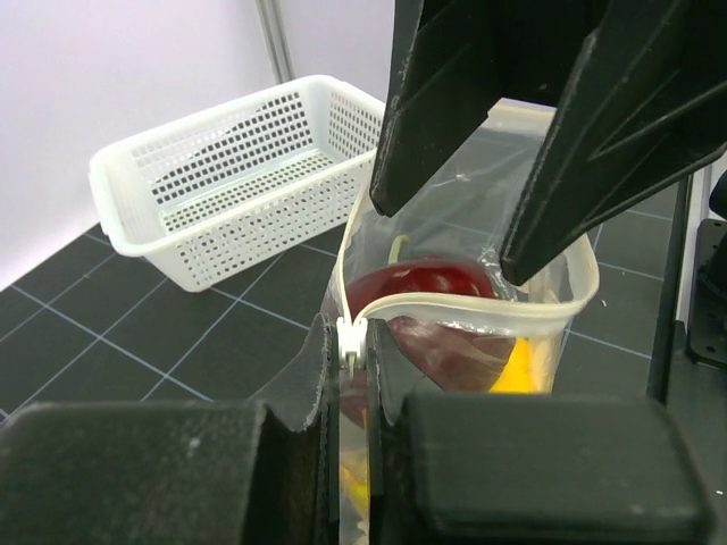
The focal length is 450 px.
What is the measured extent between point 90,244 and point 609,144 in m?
0.65

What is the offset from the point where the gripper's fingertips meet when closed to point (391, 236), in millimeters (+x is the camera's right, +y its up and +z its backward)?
(16, 36, -54)

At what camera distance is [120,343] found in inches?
18.34

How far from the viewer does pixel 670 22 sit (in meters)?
0.10

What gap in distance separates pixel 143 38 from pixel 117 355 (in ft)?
1.56

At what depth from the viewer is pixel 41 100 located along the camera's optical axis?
0.56 meters

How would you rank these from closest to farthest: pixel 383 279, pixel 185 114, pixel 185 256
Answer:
pixel 383 279 < pixel 185 256 < pixel 185 114

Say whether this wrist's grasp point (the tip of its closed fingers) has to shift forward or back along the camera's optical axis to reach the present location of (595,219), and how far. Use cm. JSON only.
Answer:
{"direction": "back", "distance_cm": 1.8}

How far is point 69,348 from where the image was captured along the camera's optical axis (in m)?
0.47

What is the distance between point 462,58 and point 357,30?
0.69 m

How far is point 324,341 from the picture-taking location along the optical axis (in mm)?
120

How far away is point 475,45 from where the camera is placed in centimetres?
16.6

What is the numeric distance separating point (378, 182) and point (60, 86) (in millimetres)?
605

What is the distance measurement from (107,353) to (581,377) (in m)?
0.46

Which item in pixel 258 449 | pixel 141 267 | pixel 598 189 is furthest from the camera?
pixel 141 267

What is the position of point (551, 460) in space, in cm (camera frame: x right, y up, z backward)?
(1.3, -1.3, -3.1)

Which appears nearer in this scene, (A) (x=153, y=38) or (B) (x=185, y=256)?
(B) (x=185, y=256)

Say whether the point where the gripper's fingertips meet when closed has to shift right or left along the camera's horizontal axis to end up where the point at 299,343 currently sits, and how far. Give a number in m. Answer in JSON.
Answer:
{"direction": "left", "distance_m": 0.061}

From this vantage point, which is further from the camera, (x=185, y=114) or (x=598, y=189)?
(x=185, y=114)

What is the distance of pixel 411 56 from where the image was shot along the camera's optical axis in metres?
0.15

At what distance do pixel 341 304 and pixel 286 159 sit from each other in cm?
57.7

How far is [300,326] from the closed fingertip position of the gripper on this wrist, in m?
0.31

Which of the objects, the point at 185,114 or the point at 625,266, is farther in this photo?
the point at 185,114

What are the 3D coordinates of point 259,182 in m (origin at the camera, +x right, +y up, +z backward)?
(-0.153, 0.135, -0.651)

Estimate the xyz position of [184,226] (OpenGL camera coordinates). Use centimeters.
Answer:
(-24.0, 6.5, -59.4)

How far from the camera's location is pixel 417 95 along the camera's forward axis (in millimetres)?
160

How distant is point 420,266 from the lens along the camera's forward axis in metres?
0.18
